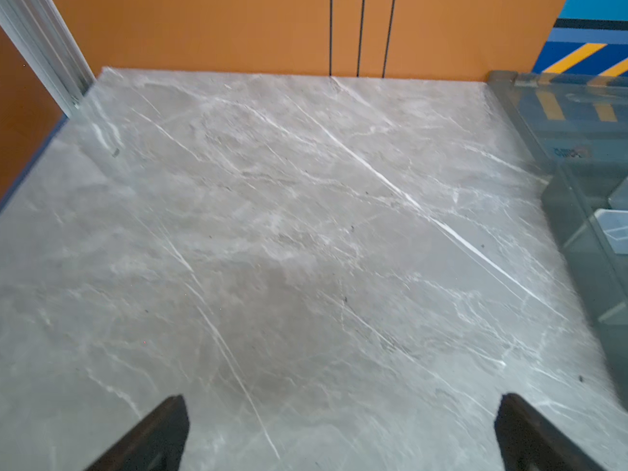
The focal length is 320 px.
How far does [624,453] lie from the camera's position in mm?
196

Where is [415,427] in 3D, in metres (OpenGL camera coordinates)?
(0.069, -0.120, -0.213)

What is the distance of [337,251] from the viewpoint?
0.946 feet

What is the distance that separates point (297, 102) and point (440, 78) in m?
0.203

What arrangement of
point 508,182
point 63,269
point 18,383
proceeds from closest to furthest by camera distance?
point 18,383
point 63,269
point 508,182

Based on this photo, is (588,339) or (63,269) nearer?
(588,339)

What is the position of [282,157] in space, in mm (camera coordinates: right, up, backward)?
(-33, 80, -356)

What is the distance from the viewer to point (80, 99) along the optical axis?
461mm

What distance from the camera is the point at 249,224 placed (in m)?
0.309

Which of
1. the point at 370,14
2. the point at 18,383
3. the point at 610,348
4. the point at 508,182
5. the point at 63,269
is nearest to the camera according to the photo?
the point at 610,348

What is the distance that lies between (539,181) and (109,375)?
16.53 inches

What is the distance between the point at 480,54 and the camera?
1.325 feet

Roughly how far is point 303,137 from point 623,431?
0.362 meters

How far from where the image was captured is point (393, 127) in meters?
0.380

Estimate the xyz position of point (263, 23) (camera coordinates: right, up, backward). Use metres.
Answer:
(-0.059, 0.242, -0.397)

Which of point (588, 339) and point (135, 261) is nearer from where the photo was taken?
point (588, 339)

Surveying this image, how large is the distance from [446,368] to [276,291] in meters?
0.142

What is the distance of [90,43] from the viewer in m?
0.432

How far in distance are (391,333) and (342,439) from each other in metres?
0.076

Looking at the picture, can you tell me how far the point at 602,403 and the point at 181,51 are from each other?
1.791 ft

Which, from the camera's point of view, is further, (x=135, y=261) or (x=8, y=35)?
(x=8, y=35)

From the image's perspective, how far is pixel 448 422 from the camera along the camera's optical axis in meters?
0.213

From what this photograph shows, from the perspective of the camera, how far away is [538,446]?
0.077 m
